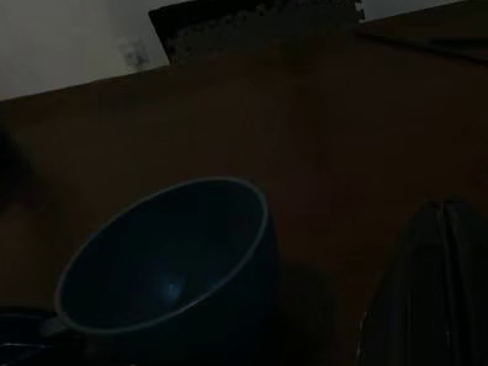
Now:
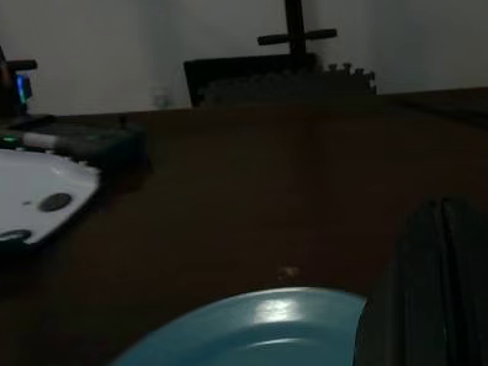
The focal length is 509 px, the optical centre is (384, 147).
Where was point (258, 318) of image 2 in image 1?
out of view
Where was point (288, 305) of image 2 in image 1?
out of view
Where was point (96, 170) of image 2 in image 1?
out of view
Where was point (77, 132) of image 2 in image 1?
out of view
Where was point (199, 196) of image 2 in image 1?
[59, 229]
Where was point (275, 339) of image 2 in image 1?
out of view
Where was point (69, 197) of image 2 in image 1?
out of view
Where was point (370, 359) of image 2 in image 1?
on the gripper
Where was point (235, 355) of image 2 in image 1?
out of view
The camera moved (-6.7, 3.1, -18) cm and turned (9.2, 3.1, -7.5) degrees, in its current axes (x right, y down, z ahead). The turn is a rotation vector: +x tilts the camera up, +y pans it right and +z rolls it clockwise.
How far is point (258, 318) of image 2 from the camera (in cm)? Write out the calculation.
Match in image 1: out of view, so can't triangulate
Estimated depth: about 32.8 cm
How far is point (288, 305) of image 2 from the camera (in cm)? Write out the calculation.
Match in image 1: out of view, so can't triangulate
Estimated depth: about 33.4 cm
